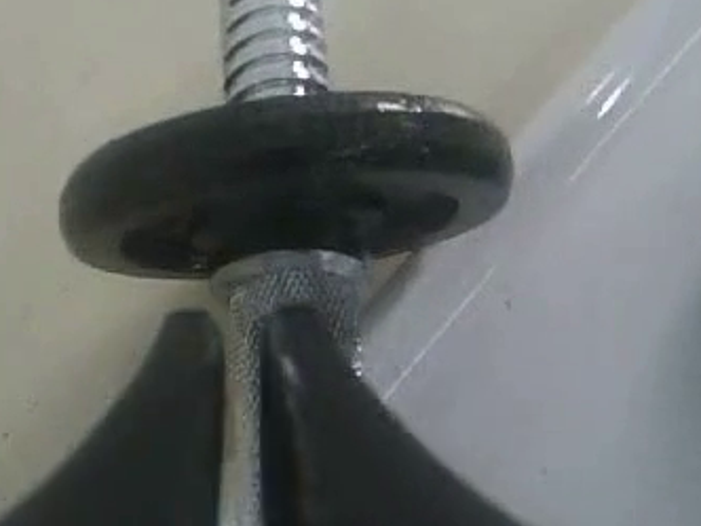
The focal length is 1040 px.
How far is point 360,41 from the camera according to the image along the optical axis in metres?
0.277

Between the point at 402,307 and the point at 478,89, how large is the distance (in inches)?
2.49

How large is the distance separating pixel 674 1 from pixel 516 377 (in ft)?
0.361

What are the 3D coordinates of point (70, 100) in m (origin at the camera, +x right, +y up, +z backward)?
(-0.076, 0.044, -0.274)

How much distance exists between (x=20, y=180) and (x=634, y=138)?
0.509 ft

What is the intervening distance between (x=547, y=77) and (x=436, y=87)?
0.028 metres

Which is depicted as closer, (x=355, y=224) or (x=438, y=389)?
(x=355, y=224)

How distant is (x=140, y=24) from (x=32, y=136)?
0.145 feet

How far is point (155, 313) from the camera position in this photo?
24.9 cm

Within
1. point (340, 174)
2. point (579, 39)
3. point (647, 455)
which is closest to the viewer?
point (340, 174)

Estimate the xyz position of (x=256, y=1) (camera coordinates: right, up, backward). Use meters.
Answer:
(-0.017, 0.049, -0.189)

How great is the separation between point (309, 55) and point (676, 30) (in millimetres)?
128

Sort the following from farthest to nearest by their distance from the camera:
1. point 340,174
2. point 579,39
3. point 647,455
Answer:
point 579,39 > point 647,455 > point 340,174

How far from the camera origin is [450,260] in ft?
0.814

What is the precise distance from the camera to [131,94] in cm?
27.4

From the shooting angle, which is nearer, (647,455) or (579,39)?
(647,455)

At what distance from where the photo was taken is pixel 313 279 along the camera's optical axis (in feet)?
0.617

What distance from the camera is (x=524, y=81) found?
0.269 meters

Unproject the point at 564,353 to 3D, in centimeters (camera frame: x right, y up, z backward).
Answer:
(4.7, -1.9, -24.0)

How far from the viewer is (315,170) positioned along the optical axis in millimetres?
162

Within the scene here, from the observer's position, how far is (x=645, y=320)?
242mm

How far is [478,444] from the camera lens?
9.16 inches
